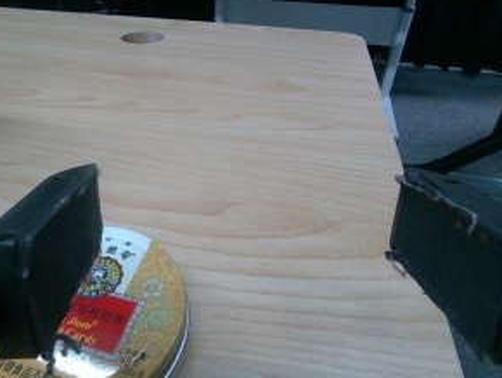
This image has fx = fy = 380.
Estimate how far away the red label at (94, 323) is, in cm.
11.3
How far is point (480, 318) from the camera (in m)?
0.069
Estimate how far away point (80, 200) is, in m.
0.084
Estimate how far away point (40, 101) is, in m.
0.290
